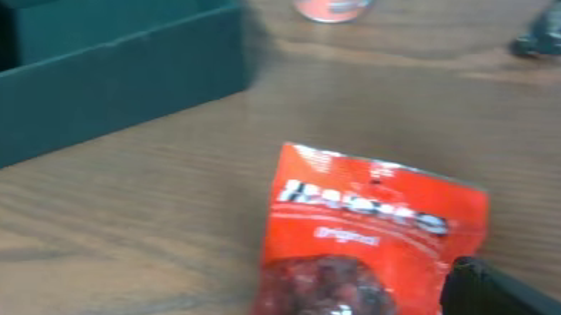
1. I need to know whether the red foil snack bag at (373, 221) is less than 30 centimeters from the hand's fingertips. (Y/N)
Y
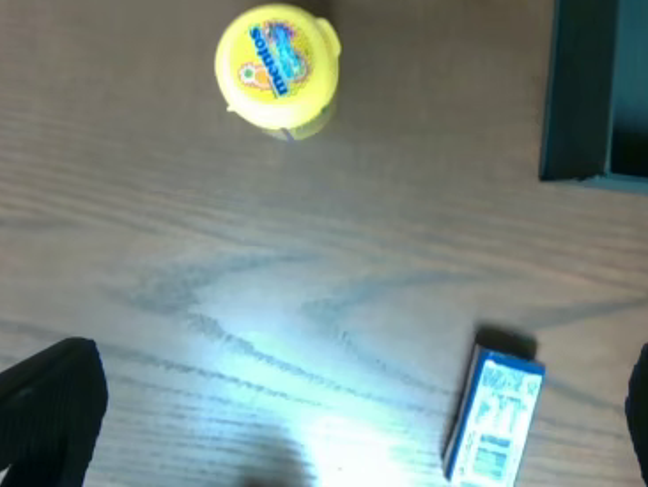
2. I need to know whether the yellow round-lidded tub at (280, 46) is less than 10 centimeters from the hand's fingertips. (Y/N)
N
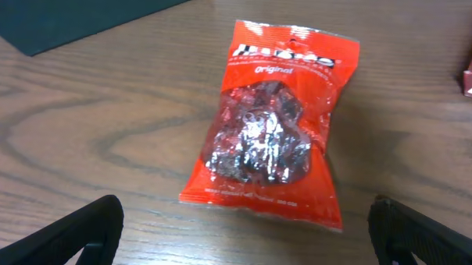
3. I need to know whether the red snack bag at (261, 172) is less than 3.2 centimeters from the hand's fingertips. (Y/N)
N
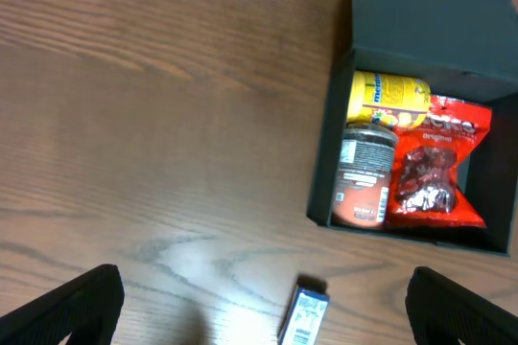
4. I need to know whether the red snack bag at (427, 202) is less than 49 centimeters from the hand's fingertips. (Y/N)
Y
